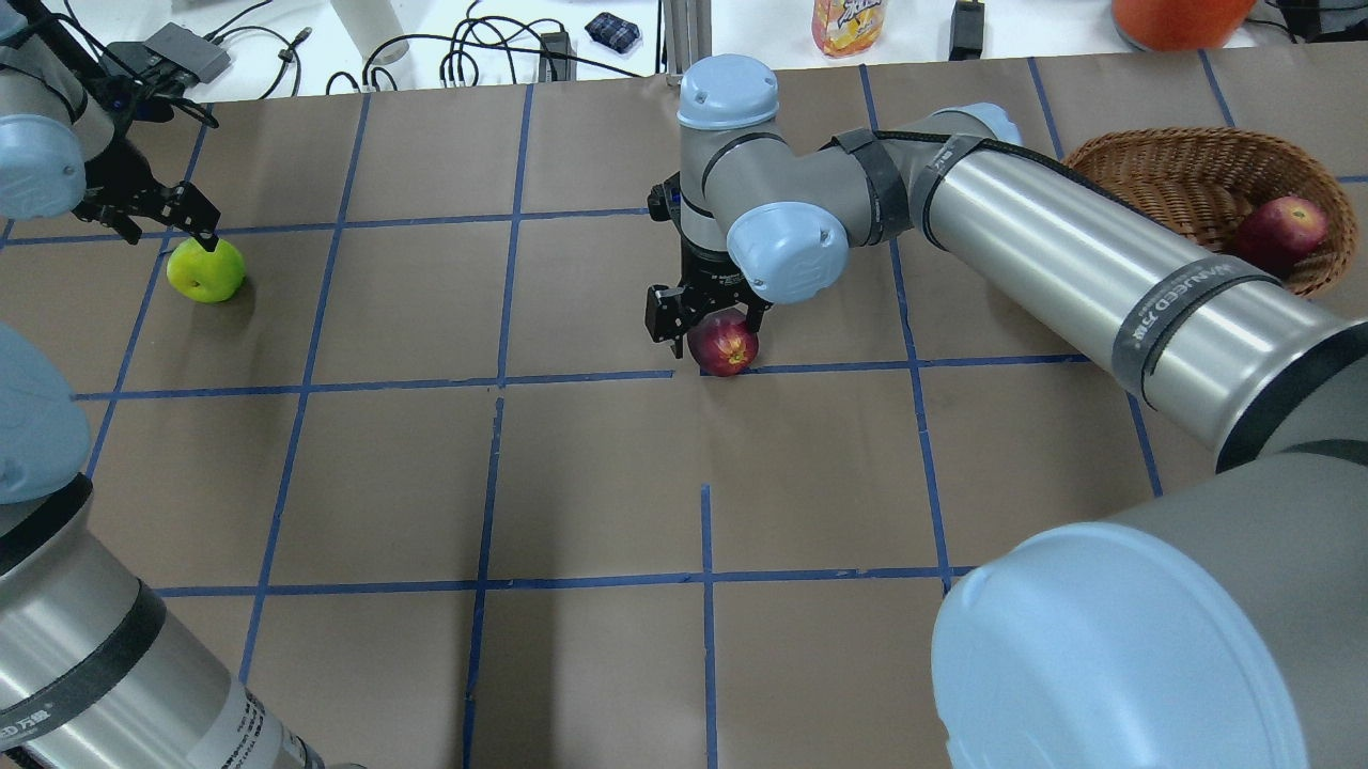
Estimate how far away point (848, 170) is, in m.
0.521
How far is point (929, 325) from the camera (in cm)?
89.7
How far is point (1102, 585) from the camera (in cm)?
21.6
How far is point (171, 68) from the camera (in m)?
1.229
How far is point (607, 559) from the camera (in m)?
0.798
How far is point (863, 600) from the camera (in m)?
0.769
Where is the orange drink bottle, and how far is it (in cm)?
(839, 29), 114.8 cm
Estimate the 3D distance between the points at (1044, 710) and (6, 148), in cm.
75.1
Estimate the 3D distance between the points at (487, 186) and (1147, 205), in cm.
85.1
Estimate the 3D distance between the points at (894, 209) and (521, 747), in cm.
60.2
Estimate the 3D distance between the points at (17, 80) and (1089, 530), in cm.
80.1
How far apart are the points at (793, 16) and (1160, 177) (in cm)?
61.3
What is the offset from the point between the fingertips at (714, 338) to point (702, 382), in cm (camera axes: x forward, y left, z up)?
5.0, 1.2, -5.0
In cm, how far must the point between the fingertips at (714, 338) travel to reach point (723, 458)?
13.6
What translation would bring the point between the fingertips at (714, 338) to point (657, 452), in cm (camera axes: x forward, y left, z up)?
1.8, 6.3, -12.8
